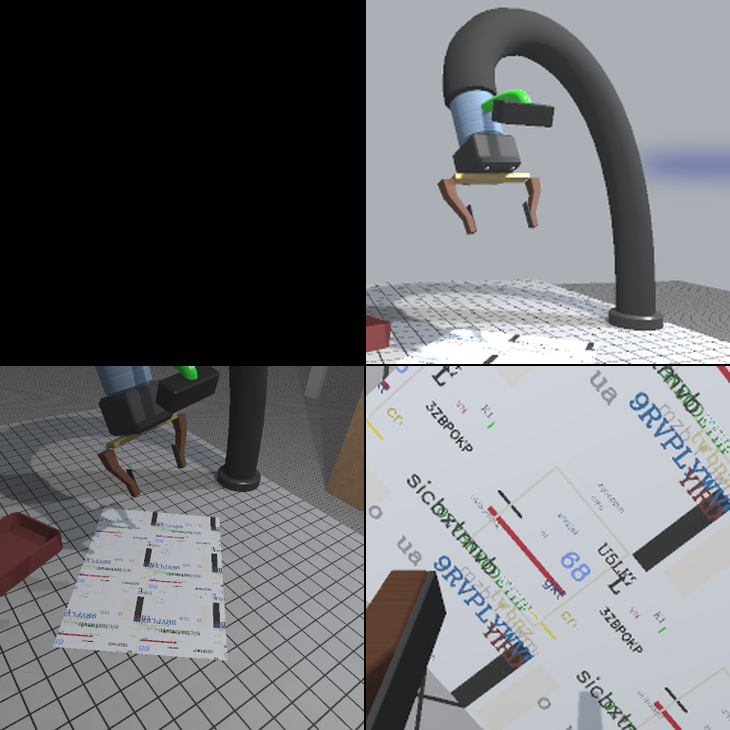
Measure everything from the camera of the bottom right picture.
What depth does the camera see the spot at (526,569) at (m)?
=> Approximately 0.288 meters
Kindly provide the distance between the spot at (526,638) and the spot at (471,374). Report lengths in m.
=> Approximately 0.107 meters
How far off is the spot at (439,644) from the spot at (526,569) (m)?
=> Approximately 0.051 meters
